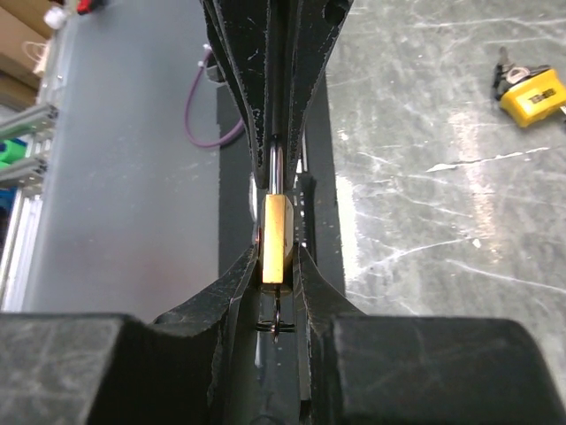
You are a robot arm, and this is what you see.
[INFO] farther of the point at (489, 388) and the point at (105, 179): the point at (105, 179)
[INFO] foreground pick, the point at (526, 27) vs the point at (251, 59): the point at (251, 59)
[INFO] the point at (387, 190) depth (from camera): 38.4 cm
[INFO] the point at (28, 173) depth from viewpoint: 63.6 cm
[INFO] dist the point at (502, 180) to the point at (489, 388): 37.0 cm
